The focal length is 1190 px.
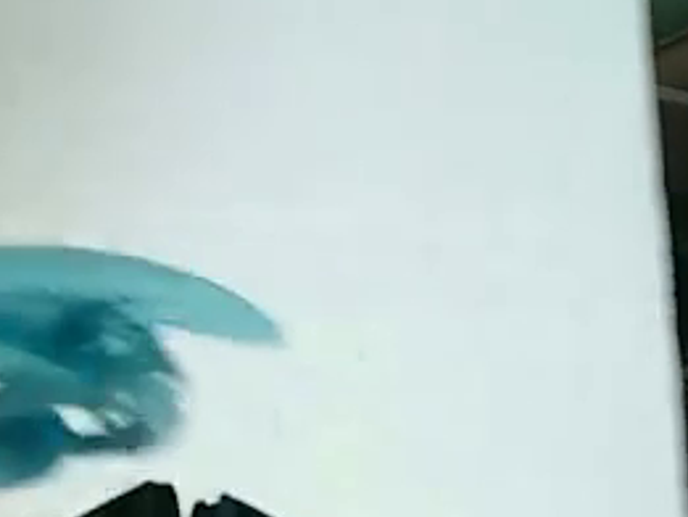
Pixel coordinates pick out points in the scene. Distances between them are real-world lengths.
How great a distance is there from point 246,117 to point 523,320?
0.14m

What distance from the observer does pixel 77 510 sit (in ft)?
1.09

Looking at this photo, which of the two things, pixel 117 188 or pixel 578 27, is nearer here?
pixel 117 188

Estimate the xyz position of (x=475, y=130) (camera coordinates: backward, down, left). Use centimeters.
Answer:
(-46.7, -4.9, -5.0)

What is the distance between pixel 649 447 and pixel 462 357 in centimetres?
10.7

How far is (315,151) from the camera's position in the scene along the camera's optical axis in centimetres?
41.5

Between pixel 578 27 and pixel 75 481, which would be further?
pixel 578 27

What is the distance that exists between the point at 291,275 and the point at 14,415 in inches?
10.00

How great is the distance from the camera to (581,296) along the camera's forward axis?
486mm

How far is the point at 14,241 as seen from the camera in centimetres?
33.7

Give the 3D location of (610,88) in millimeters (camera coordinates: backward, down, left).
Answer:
(-524, -71, -113)

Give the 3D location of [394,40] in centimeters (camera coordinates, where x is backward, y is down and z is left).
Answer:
(-45.0, -8.0, -1.8)

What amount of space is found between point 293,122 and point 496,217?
0.320ft

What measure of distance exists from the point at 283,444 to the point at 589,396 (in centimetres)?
15.1

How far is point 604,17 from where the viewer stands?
533mm

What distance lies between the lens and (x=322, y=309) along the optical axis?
1.321 feet

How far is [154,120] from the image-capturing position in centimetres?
37.6

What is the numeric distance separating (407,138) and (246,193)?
7.8 cm

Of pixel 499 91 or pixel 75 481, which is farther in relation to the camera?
pixel 499 91

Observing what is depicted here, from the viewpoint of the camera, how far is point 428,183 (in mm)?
446

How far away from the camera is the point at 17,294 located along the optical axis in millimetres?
147
